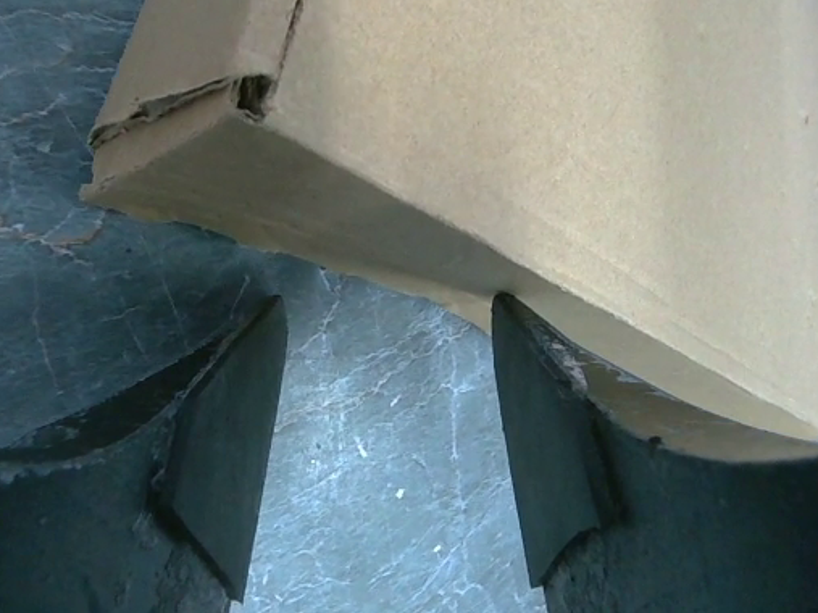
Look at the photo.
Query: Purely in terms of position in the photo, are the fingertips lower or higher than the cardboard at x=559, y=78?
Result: lower
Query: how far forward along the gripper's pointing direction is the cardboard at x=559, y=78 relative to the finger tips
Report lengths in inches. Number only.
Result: 0.8
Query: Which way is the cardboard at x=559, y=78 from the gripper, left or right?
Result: right
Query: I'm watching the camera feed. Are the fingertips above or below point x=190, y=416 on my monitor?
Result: above
